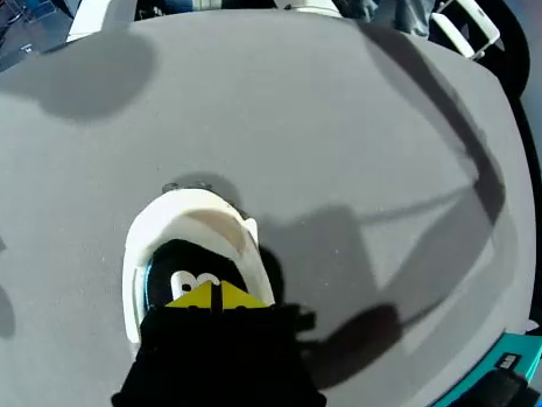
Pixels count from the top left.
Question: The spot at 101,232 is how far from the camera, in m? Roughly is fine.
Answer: 0.18 m

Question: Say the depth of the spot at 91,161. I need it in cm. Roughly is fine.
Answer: 19 cm

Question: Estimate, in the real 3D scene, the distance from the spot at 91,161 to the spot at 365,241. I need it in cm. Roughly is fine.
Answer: 28 cm

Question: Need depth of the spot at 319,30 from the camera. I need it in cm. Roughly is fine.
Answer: 27 cm

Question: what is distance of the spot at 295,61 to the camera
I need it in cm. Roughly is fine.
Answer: 25 cm

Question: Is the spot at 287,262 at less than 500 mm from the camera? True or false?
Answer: true

